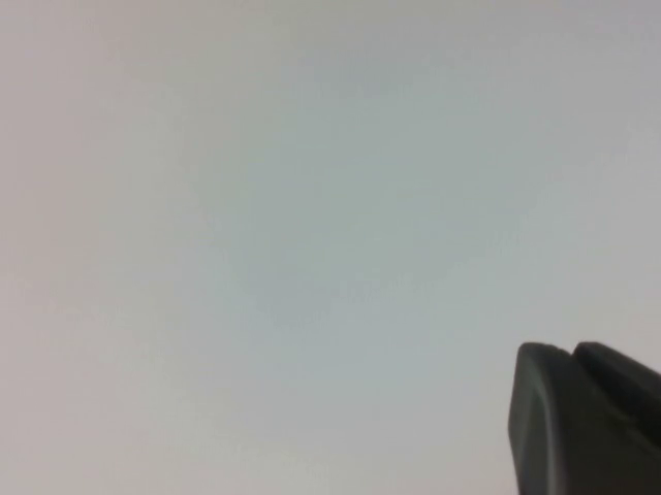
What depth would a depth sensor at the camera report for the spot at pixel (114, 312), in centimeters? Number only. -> 38
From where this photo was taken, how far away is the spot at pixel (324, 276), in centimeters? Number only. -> 37
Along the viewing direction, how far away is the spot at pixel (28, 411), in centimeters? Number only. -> 39
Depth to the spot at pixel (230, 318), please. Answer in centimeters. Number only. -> 38
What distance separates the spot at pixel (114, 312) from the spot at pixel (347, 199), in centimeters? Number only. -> 16
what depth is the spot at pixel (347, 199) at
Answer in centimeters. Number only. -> 36
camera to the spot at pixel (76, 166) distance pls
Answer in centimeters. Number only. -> 36
